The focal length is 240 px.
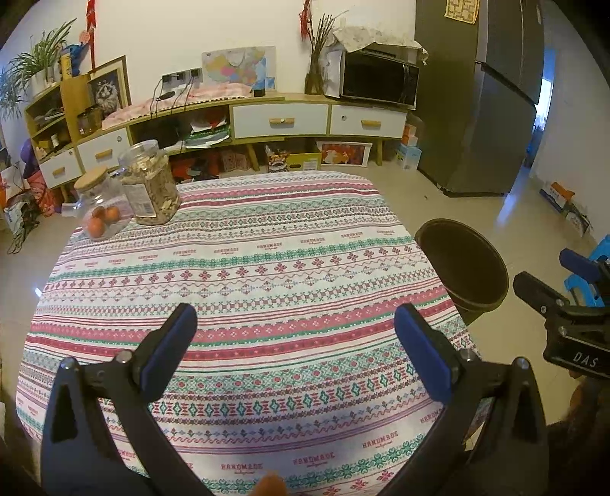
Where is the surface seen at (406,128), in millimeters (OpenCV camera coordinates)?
(696, -692, 1231)

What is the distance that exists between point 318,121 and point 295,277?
3.239 feet

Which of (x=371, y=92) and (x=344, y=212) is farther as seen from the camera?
(x=371, y=92)

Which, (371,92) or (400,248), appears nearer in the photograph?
(400,248)

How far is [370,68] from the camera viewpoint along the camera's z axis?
0.861 metres

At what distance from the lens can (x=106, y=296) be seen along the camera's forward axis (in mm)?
273

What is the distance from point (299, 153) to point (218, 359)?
1.147m

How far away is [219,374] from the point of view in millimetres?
221

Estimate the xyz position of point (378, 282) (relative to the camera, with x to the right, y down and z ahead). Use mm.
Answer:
(121, 63, 321)

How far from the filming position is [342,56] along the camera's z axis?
0.822 m

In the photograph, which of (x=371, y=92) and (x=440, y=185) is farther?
(x=440, y=185)

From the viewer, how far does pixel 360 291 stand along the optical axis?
12.24 inches

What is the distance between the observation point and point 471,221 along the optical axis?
3.241ft

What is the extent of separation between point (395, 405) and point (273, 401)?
13.3cm

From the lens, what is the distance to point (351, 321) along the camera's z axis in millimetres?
277

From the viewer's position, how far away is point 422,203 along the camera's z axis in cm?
106.7

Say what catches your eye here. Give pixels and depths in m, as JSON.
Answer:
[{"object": "patterned tablecloth", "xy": [237, 274], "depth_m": 0.330}]

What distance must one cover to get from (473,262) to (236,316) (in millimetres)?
580
